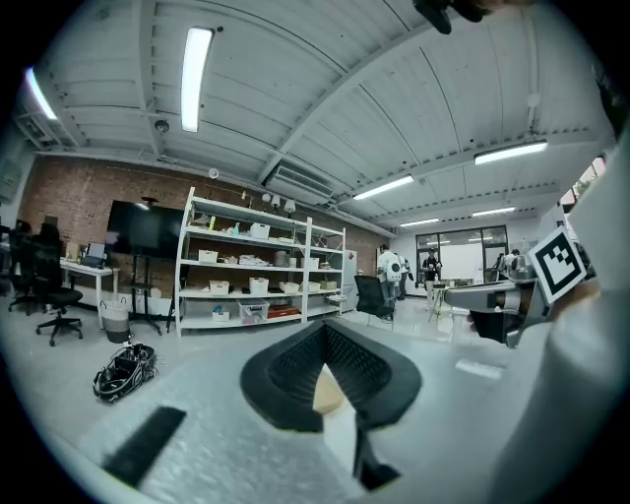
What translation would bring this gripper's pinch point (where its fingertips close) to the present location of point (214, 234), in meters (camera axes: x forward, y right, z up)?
(1.828, -1.574, 0.234)

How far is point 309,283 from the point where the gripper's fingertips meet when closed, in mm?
3042

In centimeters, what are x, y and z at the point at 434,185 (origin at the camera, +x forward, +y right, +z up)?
(298.9, 286.1, 152.7)

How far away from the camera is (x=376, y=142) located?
2.066 m

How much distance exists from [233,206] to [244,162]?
3.831ft

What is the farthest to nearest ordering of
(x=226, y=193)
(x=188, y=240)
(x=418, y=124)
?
1. (x=226, y=193)
2. (x=188, y=240)
3. (x=418, y=124)

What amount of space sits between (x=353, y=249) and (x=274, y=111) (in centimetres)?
438.6

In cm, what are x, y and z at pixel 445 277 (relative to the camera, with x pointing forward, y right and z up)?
(501.9, 523.6, -126.1)

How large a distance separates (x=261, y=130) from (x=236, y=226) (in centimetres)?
158.2

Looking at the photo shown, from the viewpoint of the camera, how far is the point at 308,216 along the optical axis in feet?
12.842

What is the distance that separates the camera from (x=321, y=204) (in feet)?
12.640

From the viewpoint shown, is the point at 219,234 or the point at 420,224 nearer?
the point at 219,234

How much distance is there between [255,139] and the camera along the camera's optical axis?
2.023 metres

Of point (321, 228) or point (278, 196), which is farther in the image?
point (321, 228)

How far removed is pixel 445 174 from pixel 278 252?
3960 mm

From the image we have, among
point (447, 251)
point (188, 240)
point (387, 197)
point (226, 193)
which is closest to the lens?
point (188, 240)

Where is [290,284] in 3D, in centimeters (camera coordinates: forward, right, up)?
(269.9, -53.2, -71.4)

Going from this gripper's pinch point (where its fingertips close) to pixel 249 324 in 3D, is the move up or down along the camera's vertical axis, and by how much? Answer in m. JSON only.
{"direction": "down", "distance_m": 1.157}

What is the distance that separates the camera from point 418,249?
6.027 m

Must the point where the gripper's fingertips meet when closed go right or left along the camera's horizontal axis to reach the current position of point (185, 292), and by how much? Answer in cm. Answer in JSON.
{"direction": "left", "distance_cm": 192.6}

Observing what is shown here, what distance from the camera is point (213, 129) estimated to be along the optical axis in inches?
62.71

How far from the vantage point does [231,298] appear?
2523mm

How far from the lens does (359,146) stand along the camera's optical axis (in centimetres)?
219.8

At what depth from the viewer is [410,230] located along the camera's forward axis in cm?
629.5

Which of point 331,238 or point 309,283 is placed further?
point 331,238

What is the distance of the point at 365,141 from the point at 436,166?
1410 mm

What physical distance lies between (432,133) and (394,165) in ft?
3.304
